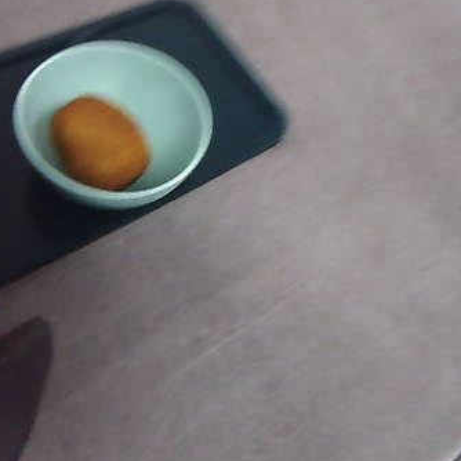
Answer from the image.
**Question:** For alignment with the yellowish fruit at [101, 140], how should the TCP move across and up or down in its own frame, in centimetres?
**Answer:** 12.1 cm left and 4.7 cm down

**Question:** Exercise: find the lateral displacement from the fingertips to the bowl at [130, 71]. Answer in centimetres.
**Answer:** 11.3 cm left

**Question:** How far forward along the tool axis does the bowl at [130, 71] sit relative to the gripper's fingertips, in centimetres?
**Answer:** roughly 34.8 cm

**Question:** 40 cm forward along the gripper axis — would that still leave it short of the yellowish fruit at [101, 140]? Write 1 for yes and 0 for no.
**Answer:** 0

